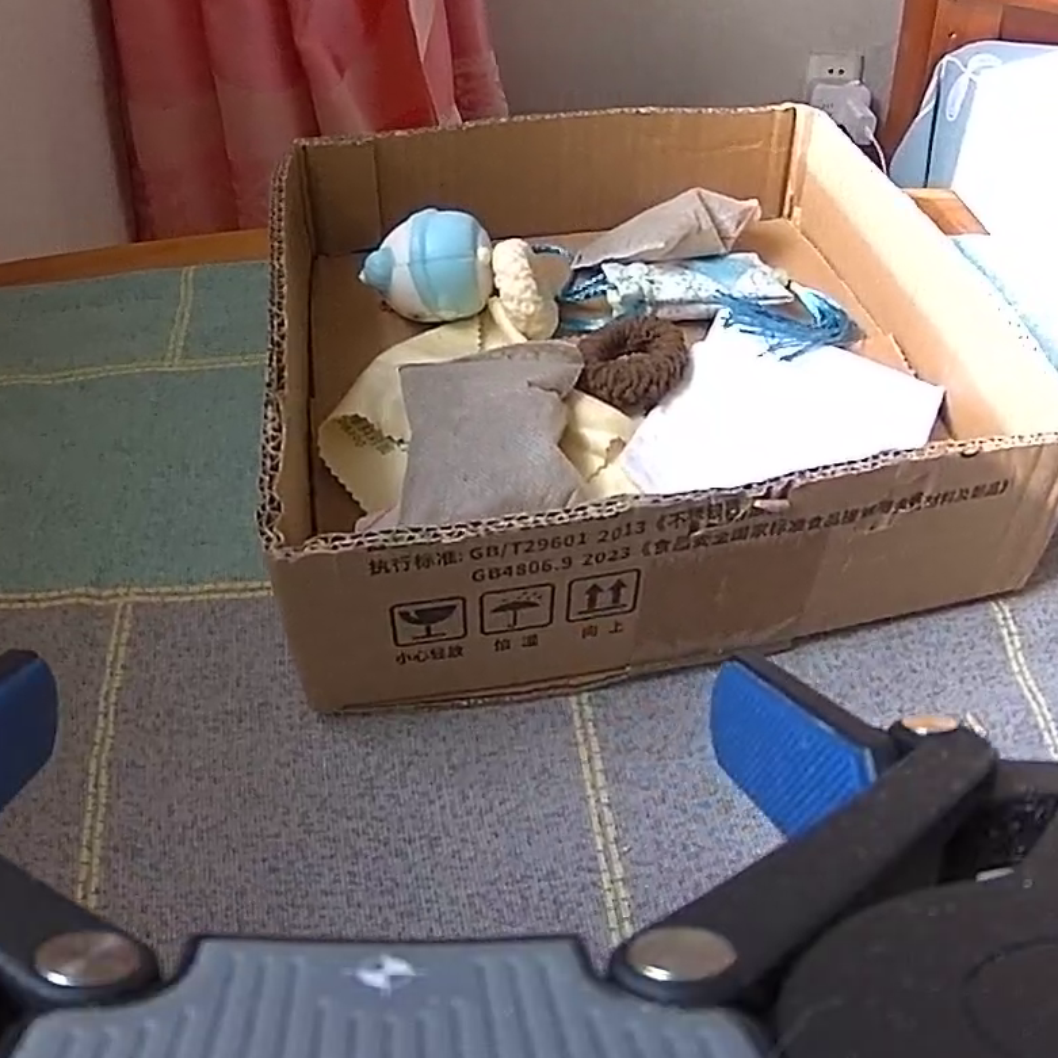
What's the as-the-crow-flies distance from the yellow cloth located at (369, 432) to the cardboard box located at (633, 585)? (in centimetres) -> Just about 12.4 cm.
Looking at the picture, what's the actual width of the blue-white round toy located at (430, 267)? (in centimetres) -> That'd be about 4.8 cm.
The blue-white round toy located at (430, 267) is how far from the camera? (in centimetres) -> Around 39.1 cm.
